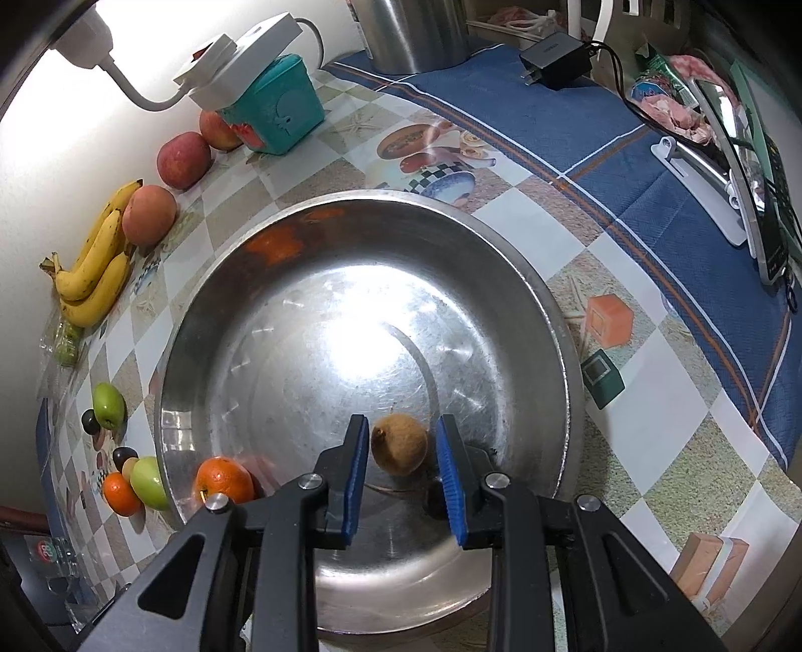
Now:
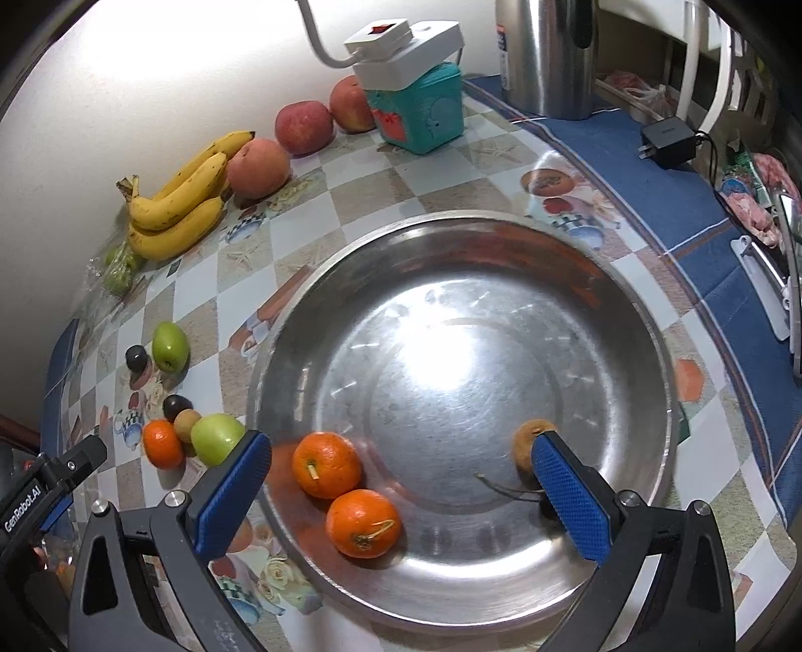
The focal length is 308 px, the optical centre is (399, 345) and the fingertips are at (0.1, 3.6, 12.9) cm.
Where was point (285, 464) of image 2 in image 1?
[195, 493]
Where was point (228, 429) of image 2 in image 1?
[153, 469]
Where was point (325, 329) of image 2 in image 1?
[206, 359]
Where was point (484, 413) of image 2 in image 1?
[352, 410]
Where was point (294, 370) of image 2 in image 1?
[187, 405]
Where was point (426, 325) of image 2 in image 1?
[290, 331]
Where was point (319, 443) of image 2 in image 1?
[209, 469]
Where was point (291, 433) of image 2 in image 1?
[196, 463]
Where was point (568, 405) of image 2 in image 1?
[442, 385]
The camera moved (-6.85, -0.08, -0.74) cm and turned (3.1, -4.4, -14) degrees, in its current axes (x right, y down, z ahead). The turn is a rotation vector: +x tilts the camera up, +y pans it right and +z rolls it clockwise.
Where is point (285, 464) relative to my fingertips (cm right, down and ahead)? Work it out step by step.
Same point in image 1: (195, 493)
Lens distortion: too large to triangulate
Depth ≈ 15.7 cm
Right of the camera ≈ -6.4 cm
Down from the camera ≈ 6.8 cm
Offset = (right, down, depth) - fingertips = (-6.4, 6.8, 15.7) - (0.1, 3.6, 12.9) = (-6.5, 3.2, 2.8) cm
Between the fingers? no
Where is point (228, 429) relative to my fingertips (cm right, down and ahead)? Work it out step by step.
Same point in image 1: (153, 469)
Lens distortion: too large to triangulate
Depth ≈ 16.2 cm
Right of the camera ≈ -10.5 cm
Down from the camera ≈ 5.1 cm
Offset = (right, down, depth) - fingertips = (-10.5, 5.1, 16.2) - (0.1, 3.6, 12.9) = (-10.6, 1.5, 3.3) cm
Between the fingers? no
